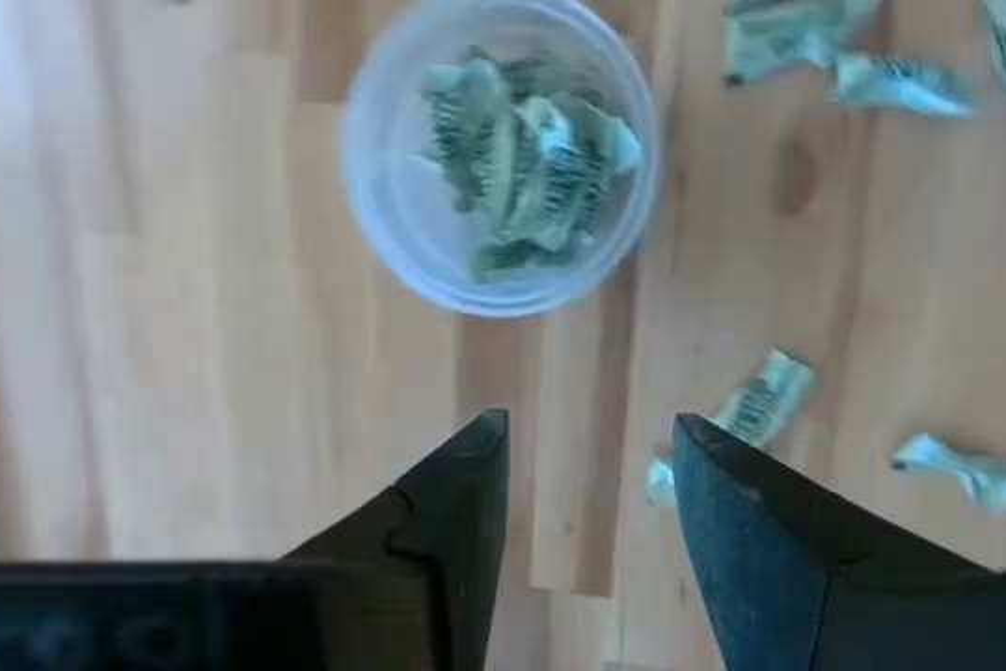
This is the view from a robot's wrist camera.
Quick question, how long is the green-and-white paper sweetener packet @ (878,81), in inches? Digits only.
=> 2.1
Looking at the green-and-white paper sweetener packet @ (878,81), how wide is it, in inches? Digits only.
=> 0.7
